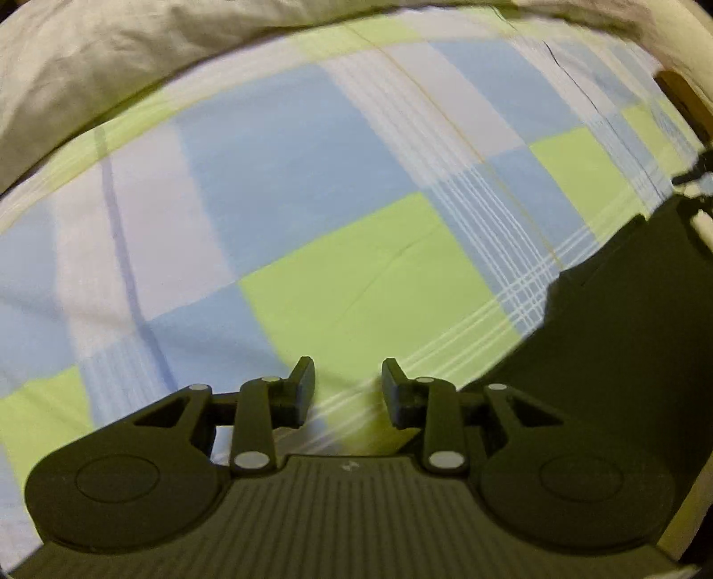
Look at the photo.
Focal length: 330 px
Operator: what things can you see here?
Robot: there's a checked sheet, a dark piece of cloth, some plain beige fabric and a black gripper.
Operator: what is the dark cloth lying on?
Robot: a checked bedsheet
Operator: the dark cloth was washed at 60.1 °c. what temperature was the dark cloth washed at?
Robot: it was washed at 60.1 °c.
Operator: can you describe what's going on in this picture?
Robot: a black two-fingered gripper is held over a blue, green and white checked sheet, with a dark piece of cloth lying on the right and beige fabric along the top.
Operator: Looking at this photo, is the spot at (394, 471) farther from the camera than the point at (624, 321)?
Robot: No
